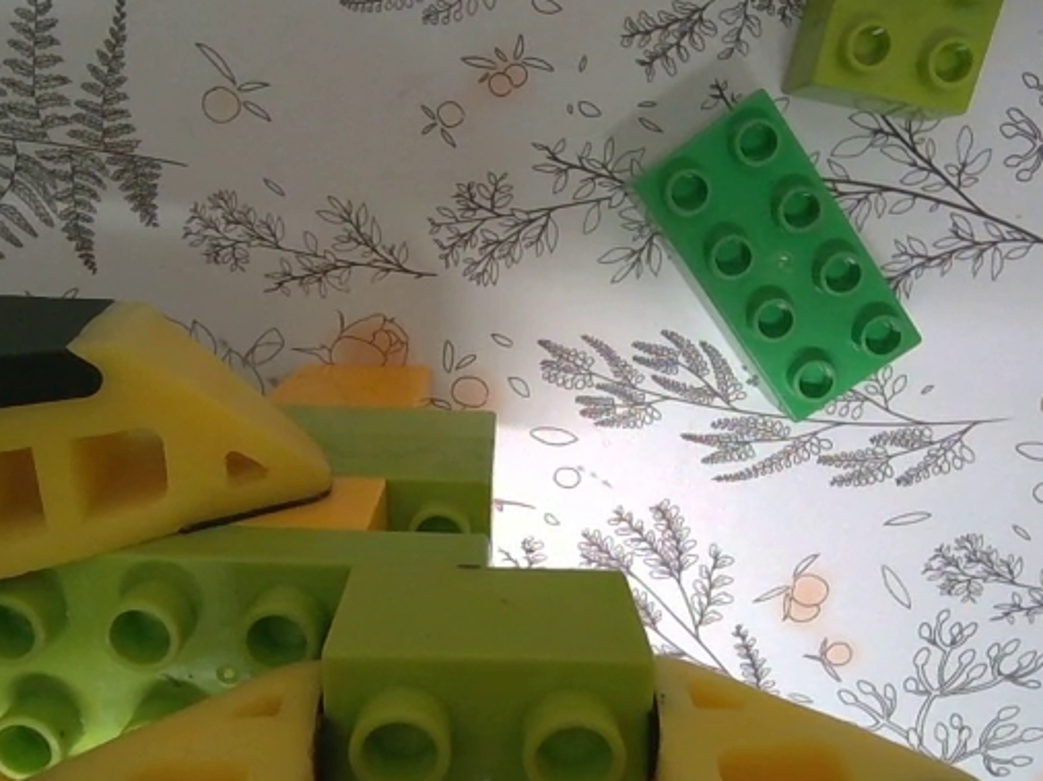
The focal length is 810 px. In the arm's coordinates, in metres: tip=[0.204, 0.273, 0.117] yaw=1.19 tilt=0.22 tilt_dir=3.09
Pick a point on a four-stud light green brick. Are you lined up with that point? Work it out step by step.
Four-stud light green brick: at (897, 7)
Going straight down, the gripper lands at: (480, 703)
Offset right in the image ~ 0.077 m
Offset up in the image ~ 0.093 m
Image right, in the arm's axes = (cos(yaw), sin(yaw)) = (cos(1.19), sin(1.19)) = (0.372, 0.928)
Image up, in the arm's axes = (-sin(yaw), cos(yaw)) = (-0.928, 0.372)
Move = offset right * image right + offset up * image up = 0.077 * (0.372, 0.928) + 0.093 * (-0.928, 0.372) = (-0.058, 0.106) m
Goal = tip + move = (0.204, 0.273) + (-0.058, 0.106) = (0.146, 0.379) m
Distance to move = sqrt((-0.058)**2 + 0.106**2) = 0.121 m
Lined up (within 0.02 m)? 0.121 >= 0.02, so no
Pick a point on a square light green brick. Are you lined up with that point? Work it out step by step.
Square light green brick: at (487, 697)
Going straight down, the gripper lands at: (480, 703)
Offset right in the image ~ 0.002 m
Offset up in the image ~ 0.011 m
Image right, in the arm's axes = (cos(yaw), sin(yaw)) = (cos(1.19), sin(1.19)) = (0.372, 0.928)
Image up, in the arm's axes = (-sin(yaw), cos(yaw)) = (-0.928, 0.372)
Move = offset right * image right + offset up * image up = 0.002 * (0.372, 0.928) + 0.011 * (-0.928, 0.372) = (-0.009, 0.006) m
Goal = tip + move = (0.204, 0.273) + (-0.009, 0.006) = (0.195, 0.279) m
Distance to move = sqrt((-0.009)**2 + 0.006**2) = 0.011 m
Lined up (within 0.02 m)? 0.011 < 0.02, so yes
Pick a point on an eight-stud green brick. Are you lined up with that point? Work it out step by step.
Eight-stud green brick: at (776, 254)
Going straight down, the gripper lands at: (480, 703)
Offset right in the image ~ 0.057 m
Offset up in the image ~ 0.046 m
Image right, in the arm's axes = (cos(yaw), sin(yaw)) = (cos(1.19), sin(1.19)) = (0.372, 0.928)
Image up, in the arm's axes = (-sin(yaw), cos(yaw)) = (-0.928, 0.372)
Move = offset right * image right + offset up * image up = 0.057 * (0.372, 0.928) + 0.046 * (-0.928, 0.372) = (-0.021, 0.070) m
Goal = tip + move = (0.204, 0.273) + (-0.021, 0.070) = (0.183, 0.343) m
Distance to move = sqrt((-0.021)**2 + 0.070**2) = 0.073 m
Lined up (within 0.02 m)? 0.073 >= 0.02, so no
